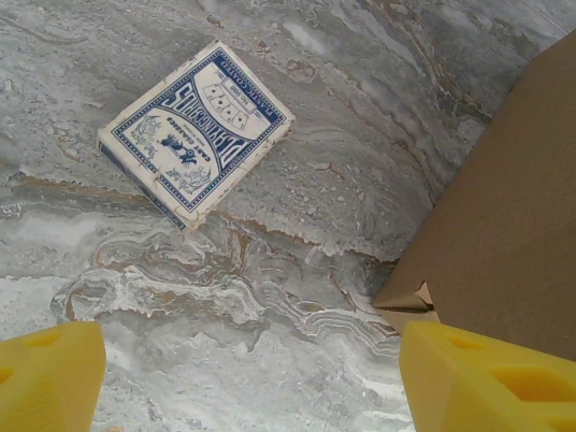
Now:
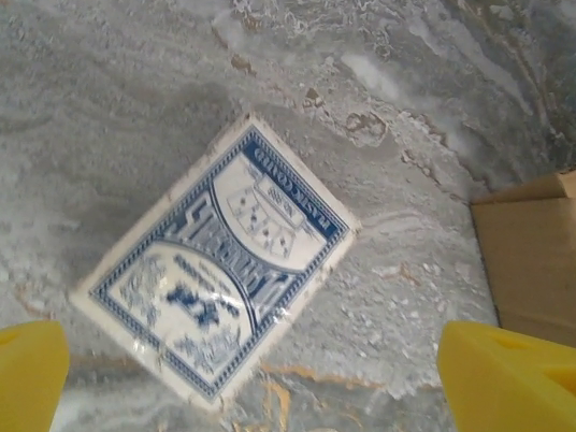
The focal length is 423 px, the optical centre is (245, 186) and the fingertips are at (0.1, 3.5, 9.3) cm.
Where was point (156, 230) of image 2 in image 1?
[156, 100]
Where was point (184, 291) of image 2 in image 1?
[173, 140]
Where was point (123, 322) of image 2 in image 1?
[132, 154]
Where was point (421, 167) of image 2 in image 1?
[343, 100]
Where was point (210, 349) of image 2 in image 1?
[190, 179]
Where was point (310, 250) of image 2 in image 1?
[259, 128]
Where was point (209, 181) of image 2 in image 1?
[191, 75]
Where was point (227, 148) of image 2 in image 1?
[203, 58]
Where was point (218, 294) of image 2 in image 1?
[196, 146]
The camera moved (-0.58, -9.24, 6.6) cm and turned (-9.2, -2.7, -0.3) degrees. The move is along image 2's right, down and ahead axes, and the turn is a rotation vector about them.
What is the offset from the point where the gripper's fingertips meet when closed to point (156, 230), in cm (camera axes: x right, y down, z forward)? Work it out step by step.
Same point in image 1: (156, 100)
Lens distortion: small
Corrected for the turn = (156, 100) rotated by (9.2, 2.7, 0.3) degrees = (174, 27)
Shift in y = 27 − 230 = -203 px
Pixels from centre = 27 − 186 = -159 px
Depth = (focal length × move down − pixels from centre × move ahead) ÷ shift = (423 × (-9.24) − (-159) × 6.6) ÷ (-203) = (-3908.52 − (-1049.4)) ÷ (-203) = -2859.12 ÷ (-203) = 14.1 cm
Right of the camera = (x − centre x) × depth ÷ focal length = (156 − 245) × 14.1 ÷ 423 = -3.0 cm
Down from the camera = (y − centre y) × depth ÷ focal length = (230 − 186) × 14.1 ÷ 423 = 1.5 cm
From the fingertips = (right, down, depth) − fingertips = (-3.0, 1.5, 14.1) − (0.1, 3.5, 9.3) = (-3.1, -2.0, 4.8) cm
Between the fingers? no
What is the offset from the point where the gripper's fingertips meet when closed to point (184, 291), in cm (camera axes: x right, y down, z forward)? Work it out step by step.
Same point in image 1: (173, 140)
Lens distortion: small
Corrected for the turn = (173, 140) rotated by (9.2, 2.7, 0.3) degrees = (192, 70)
Shift in y = 70 − 291 = -221 px
Pixels from centre = 70 − 186 = -116 px
Depth = (focal length × move down − pixels from centre × move ahead) ÷ shift = (423 × (-9.24) − (-116) × 6.6) ÷ (-221) = (-3908.52 − (-765.6)) ÷ (-221) = -3142.92 ÷ (-221) = 14.2 cm
Right of the camera = (x − centre x) × depth ÷ focal length = (184 − 245) × 14.2 ÷ 423 = -2.0 cm
Down from the camera = (y − centre y) × depth ÷ focal length = (291 − 186) × 14.2 ÷ 423 = 3.5 cm
From the fingertips = (right, down, depth) − fingertips = (-2.0, 3.5, 14.2) − (0.1, 3.5, 9.3) = (-2.1, 0.0, 4.9) cm
Between the fingers? no
